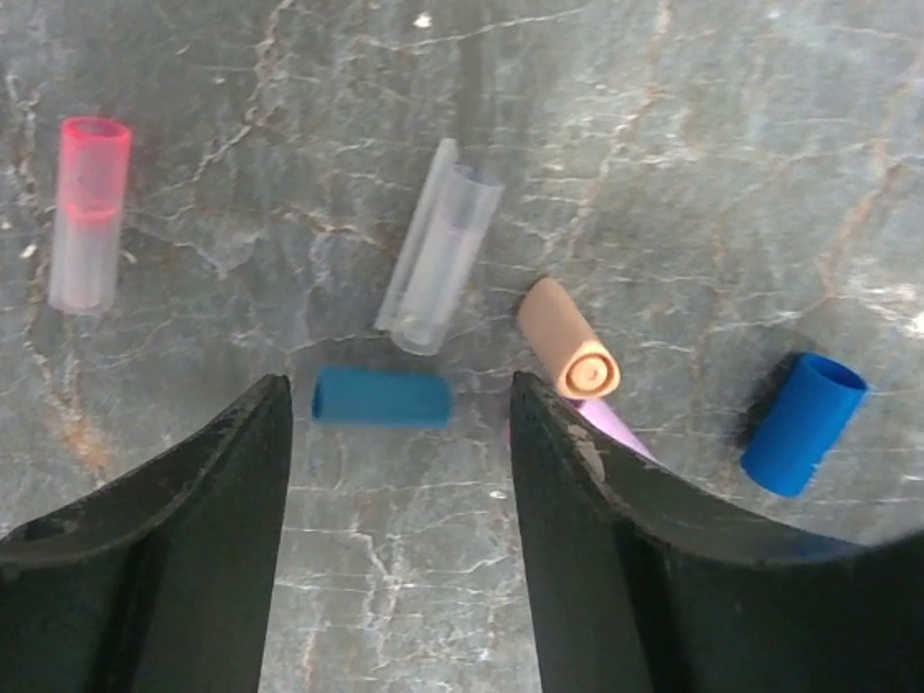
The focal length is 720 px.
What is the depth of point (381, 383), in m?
0.166
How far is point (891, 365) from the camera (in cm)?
16.5
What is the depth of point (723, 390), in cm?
16.8
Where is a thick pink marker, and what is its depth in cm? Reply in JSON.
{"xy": [93, 155], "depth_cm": 13.2}
